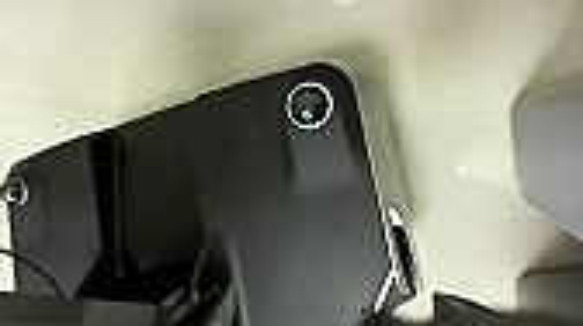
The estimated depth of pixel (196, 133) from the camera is 41.3 cm.
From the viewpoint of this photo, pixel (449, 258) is 58.5 cm away.
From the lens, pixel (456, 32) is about 54.7 cm away.
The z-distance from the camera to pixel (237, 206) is 38.9 cm.
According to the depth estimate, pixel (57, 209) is 50.9 cm from the camera.
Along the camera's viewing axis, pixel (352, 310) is 34.4 cm out.
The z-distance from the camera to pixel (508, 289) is 56.1 cm.
